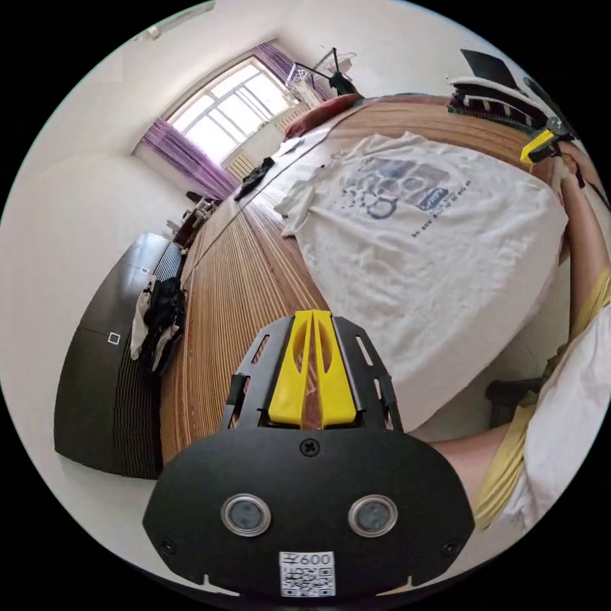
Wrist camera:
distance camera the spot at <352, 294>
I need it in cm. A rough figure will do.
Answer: 30 centimeters.
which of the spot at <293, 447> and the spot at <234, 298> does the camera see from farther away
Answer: The spot at <234, 298>.
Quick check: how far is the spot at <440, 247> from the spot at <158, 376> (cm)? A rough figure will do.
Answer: 131 centimeters.
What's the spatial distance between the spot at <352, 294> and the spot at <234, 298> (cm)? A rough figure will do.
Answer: 39 centimeters.
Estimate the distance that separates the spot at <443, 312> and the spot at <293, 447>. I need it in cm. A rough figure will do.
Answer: 25 centimeters.
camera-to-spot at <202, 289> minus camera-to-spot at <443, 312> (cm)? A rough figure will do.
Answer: 55 centimeters.
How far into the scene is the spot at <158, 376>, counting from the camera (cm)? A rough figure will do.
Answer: 79 centimeters.
